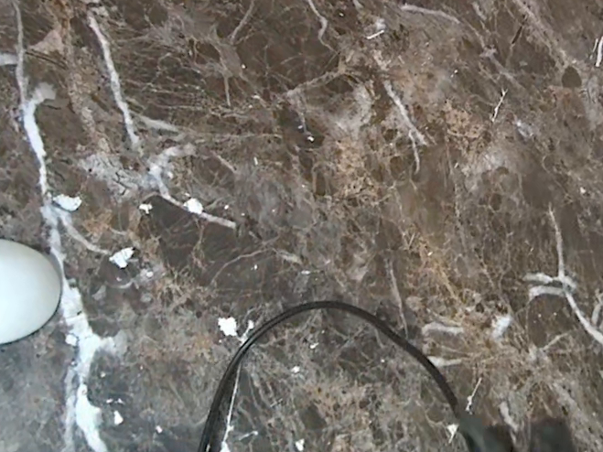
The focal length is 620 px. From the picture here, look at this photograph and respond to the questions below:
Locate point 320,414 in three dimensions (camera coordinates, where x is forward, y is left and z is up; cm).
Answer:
(35.8, -1.5, -9.0)

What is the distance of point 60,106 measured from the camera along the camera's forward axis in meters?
0.395

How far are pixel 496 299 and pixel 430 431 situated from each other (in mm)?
75

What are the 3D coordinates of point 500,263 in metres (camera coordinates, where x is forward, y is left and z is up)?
(0.372, -0.119, -0.025)

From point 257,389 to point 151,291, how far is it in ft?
0.236

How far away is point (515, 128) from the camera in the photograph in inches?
15.40

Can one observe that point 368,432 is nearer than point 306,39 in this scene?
Yes

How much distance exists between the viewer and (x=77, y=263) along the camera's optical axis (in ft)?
1.237

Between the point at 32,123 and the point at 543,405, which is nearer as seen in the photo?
the point at 543,405

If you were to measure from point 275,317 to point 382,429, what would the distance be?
79 mm

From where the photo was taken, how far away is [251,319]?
36.9cm

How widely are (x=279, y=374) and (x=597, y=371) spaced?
0.181 metres

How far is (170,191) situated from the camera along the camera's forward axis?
38.4 cm

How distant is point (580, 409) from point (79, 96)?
0.328 m

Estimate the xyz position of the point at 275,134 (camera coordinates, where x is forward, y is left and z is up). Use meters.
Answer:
(0.391, 0.013, 0.051)

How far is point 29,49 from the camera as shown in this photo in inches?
15.83

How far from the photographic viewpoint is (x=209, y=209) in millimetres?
381

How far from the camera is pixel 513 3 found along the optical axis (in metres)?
0.413

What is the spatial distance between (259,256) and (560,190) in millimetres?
186

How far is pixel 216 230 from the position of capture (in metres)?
0.379

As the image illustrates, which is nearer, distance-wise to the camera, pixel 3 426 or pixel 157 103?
pixel 3 426
